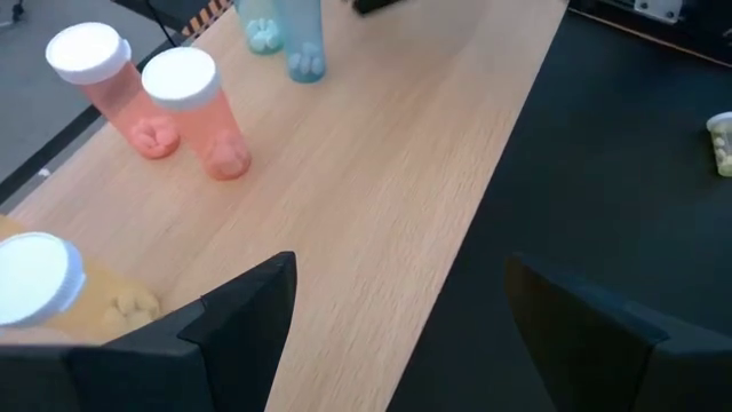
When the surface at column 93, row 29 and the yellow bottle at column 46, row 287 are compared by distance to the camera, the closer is the yellow bottle at column 46, row 287.
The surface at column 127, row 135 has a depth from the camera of 17.6 centimeters.
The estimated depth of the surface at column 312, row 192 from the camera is 18.2 centimeters.
